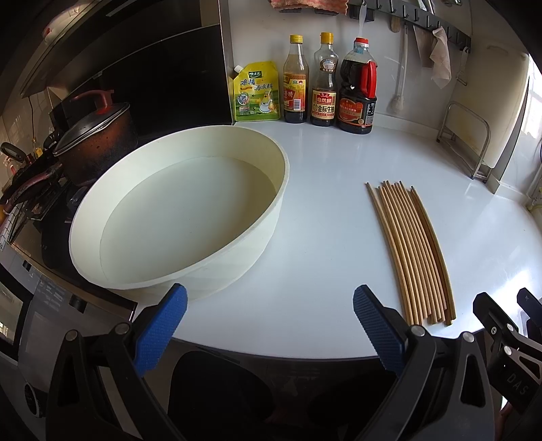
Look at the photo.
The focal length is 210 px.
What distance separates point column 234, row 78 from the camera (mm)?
466 mm
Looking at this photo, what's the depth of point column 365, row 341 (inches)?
6.5 in
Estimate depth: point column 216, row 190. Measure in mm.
284 mm
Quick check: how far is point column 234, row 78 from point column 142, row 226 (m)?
0.474 m
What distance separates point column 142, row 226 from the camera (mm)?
247 mm
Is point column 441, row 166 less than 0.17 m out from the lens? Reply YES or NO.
NO
